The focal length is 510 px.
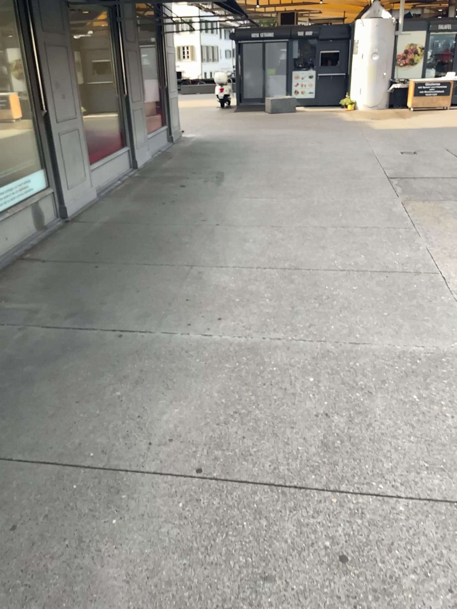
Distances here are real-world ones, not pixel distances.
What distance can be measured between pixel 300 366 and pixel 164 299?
118 cm

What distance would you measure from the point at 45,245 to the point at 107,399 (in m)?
2.65

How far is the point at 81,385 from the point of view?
2.55m

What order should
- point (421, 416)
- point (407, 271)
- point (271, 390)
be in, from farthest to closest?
point (407, 271), point (271, 390), point (421, 416)

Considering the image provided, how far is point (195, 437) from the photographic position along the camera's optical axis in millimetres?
2170

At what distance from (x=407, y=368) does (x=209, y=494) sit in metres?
1.28

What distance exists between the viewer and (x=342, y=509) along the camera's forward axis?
1.80m

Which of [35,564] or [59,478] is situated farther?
[59,478]

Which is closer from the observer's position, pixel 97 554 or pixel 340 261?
pixel 97 554

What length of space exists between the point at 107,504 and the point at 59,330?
1480mm

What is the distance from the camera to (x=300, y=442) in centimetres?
212

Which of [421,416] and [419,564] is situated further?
[421,416]

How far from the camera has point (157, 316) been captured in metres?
3.23

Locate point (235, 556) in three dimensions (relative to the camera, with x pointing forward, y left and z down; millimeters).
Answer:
(1643, -26, 832)

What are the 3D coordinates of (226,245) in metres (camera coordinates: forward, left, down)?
(4.44, 0.01, -0.46)

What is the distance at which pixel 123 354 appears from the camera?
111 inches

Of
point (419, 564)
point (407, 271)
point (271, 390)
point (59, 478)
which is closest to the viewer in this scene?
point (419, 564)

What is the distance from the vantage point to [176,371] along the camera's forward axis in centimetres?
265

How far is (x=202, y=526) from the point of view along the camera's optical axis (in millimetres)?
1748

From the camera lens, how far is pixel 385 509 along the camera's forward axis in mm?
1796

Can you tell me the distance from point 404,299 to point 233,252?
4.89ft

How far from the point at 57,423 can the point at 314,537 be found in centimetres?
122

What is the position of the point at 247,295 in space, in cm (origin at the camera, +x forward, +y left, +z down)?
(350, -14, -2)
